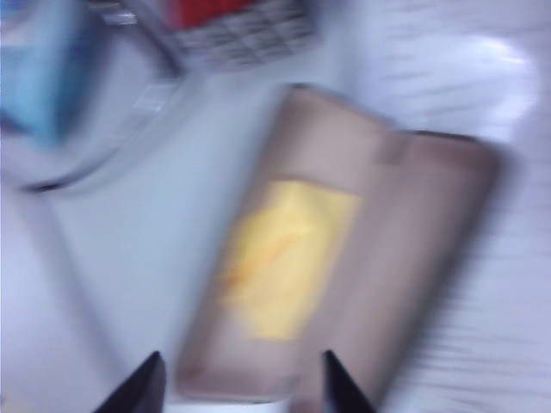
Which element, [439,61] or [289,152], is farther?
[289,152]

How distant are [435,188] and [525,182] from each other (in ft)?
0.125

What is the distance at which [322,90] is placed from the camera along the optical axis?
0.219 m

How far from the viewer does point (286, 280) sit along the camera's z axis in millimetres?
214

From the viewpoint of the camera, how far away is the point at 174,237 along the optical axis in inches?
9.87

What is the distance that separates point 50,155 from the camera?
288mm

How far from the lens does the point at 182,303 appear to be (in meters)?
0.248

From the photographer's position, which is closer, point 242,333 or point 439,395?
point 439,395

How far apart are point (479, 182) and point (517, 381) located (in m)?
0.094

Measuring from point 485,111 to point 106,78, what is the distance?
0.238 meters

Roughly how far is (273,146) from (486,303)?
136mm

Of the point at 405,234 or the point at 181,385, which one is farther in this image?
the point at 181,385

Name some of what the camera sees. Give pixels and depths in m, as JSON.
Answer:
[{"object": "yellow cloth", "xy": [284, 259], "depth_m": 0.213}, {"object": "case", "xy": [344, 249], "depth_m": 0.211}]

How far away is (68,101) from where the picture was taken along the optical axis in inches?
10.40

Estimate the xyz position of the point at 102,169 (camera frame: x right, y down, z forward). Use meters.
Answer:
(-0.123, -0.025, 0.272)

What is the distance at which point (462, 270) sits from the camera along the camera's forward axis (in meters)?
0.189

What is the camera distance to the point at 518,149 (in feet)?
0.592

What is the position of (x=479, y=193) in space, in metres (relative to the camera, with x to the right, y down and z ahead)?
(0.094, -0.006, 0.186)
